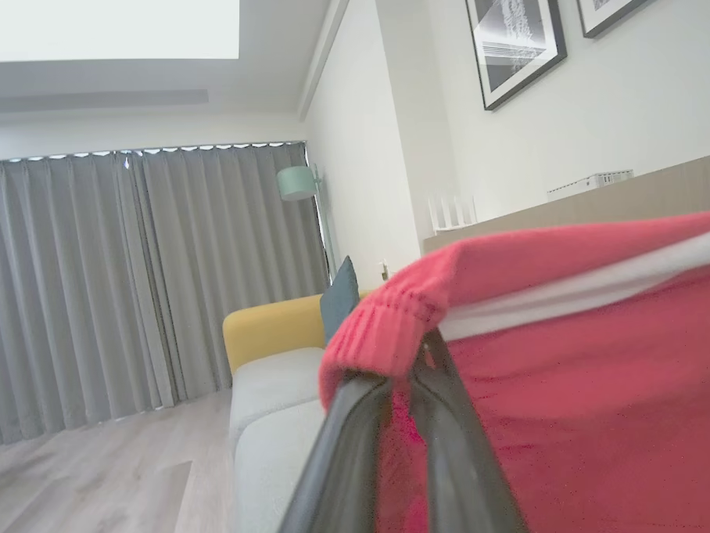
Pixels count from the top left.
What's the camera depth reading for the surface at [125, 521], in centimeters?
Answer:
147 cm.
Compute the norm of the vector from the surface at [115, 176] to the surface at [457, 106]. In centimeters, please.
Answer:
Estimated: 282 cm.
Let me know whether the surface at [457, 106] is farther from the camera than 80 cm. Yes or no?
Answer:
yes
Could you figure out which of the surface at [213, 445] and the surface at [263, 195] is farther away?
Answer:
Probably the surface at [263, 195].
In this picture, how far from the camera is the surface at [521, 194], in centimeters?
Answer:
It's 147 cm away.
